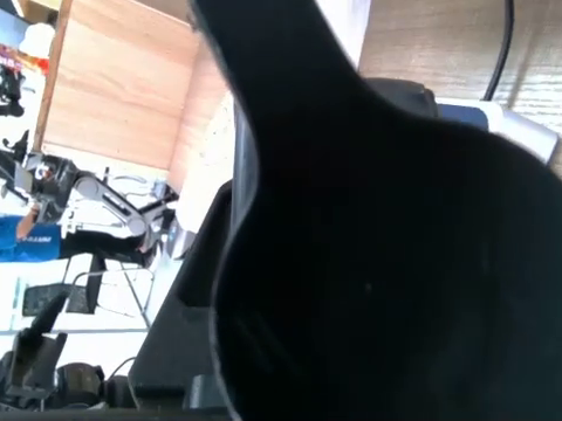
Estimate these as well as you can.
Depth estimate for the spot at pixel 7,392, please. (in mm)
458 mm.

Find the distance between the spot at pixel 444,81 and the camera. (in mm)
Roughly 317 mm from the viewpoint.

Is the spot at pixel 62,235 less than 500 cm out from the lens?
yes

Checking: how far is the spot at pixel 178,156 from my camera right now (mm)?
811 mm.

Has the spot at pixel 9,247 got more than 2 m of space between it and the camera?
yes

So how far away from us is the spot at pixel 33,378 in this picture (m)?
0.472 m, roughly.

